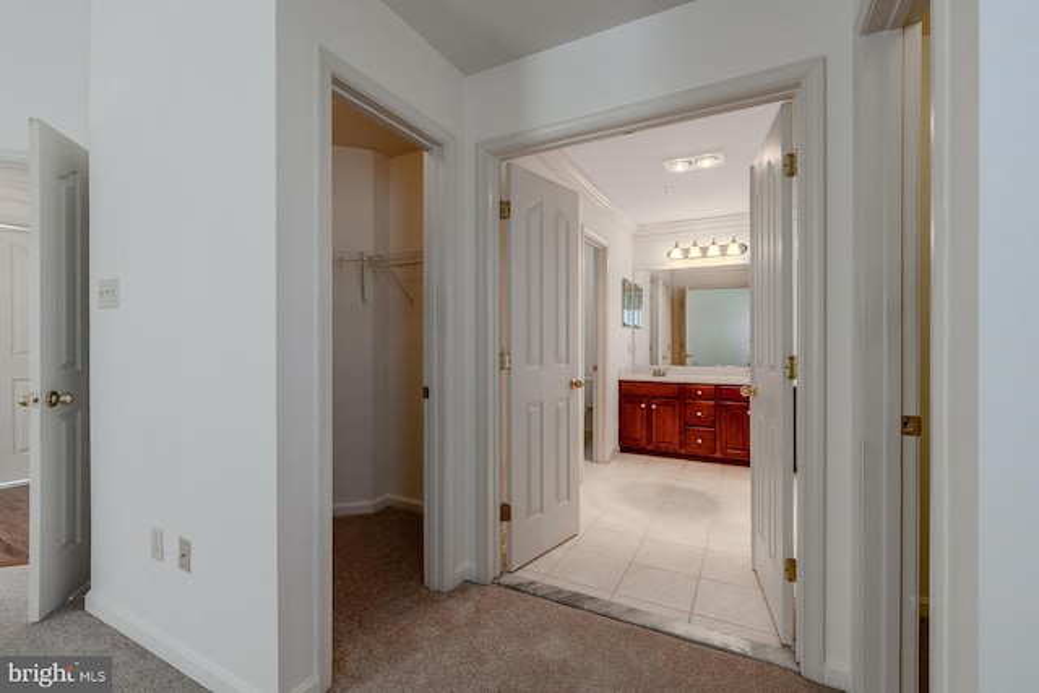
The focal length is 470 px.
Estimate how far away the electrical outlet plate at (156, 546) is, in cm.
172.0
